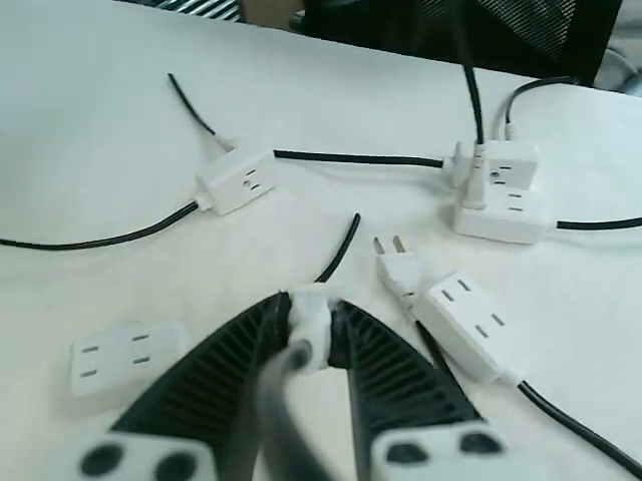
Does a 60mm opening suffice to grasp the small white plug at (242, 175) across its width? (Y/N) Y
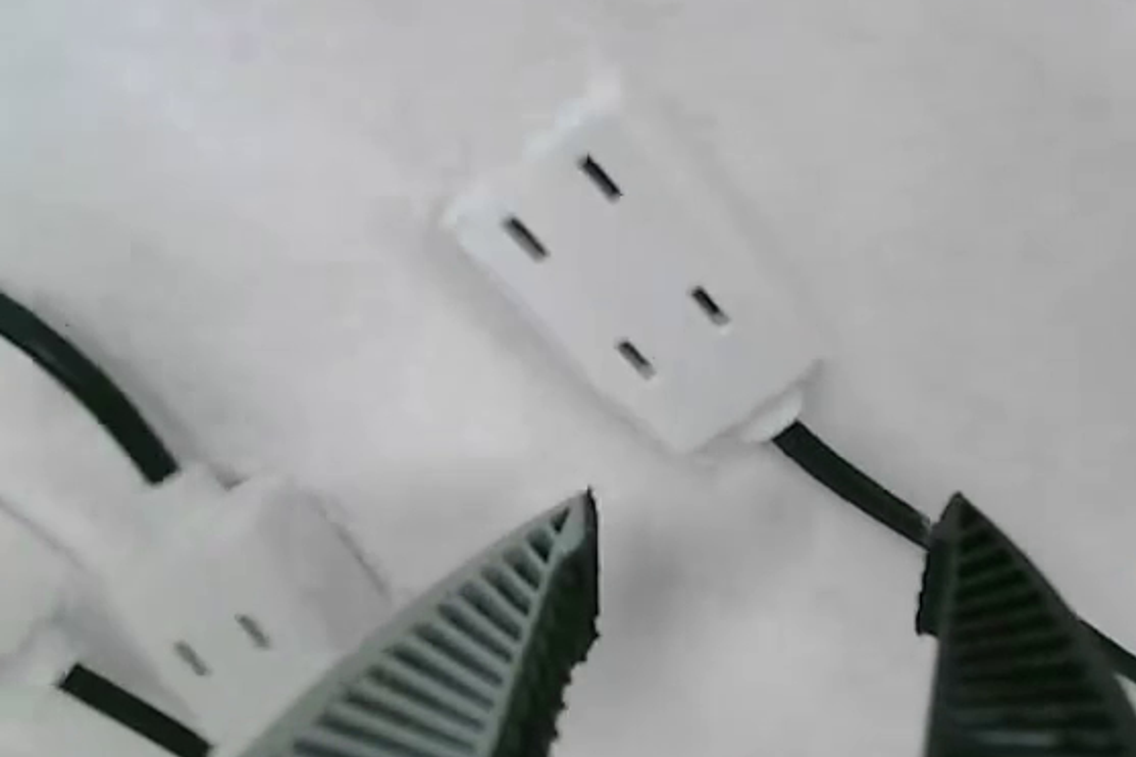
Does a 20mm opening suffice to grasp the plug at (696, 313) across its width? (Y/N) N
